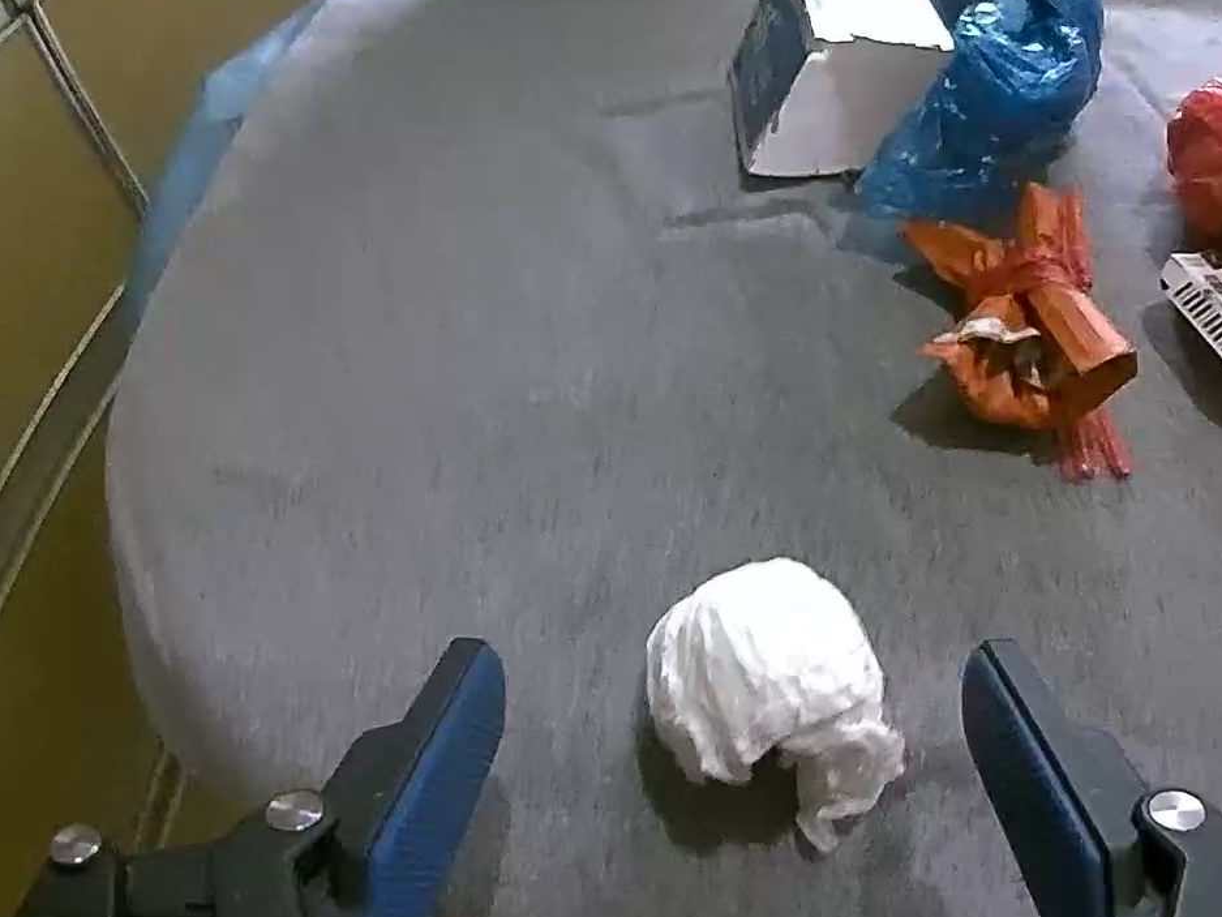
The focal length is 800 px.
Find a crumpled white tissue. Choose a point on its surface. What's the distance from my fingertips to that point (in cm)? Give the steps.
Where the fingertips would meet: at (721, 653), depth ~ 13.1 cm
Crumpled white tissue: at (768, 695), depth ~ 12.6 cm
Forward = object depth - fingertip depth = 12.6 - 13.1 = -0.5 cm
Right of the fingertips ~ 0.8 cm
Down from the fingertips ~ 0.6 cm
Total distance = sqrt(forward**2 + right**2 + down**2) = sqrt((-0.5)**2 + 0.8**2 + 0.6**2) = 1.1 cm
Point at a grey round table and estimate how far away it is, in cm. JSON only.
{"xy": [470, 330], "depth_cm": 22.4}
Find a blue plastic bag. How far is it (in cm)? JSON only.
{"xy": [1000, 58], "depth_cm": 20.4}
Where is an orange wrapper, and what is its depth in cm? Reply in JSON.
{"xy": [1027, 320], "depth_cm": 19.0}
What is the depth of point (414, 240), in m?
0.248
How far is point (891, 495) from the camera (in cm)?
18.7
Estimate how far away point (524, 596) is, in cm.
17.8
